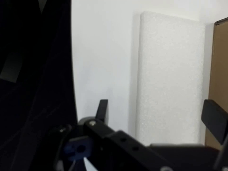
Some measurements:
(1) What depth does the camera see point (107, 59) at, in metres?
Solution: It's roughly 0.248 metres from the lens.
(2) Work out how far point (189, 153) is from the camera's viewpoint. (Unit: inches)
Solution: 3.4 inches or so.
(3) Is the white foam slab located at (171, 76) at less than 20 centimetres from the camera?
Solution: No.
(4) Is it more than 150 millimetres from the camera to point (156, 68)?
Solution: Yes.
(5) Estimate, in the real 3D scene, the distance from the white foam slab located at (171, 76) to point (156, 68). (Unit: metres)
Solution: roughly 0.031 metres
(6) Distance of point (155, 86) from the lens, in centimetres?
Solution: Maybe 27.4 centimetres.
